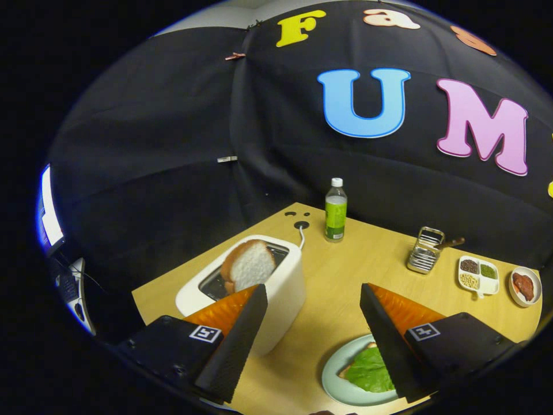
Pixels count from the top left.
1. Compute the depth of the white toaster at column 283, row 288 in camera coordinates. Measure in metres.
0.227 m
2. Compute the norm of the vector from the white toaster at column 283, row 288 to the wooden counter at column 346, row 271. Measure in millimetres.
253 mm
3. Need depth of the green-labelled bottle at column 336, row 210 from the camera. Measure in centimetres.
49.1 cm
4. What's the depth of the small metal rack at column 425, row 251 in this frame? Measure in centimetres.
33.2 cm
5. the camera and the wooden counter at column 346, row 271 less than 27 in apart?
yes
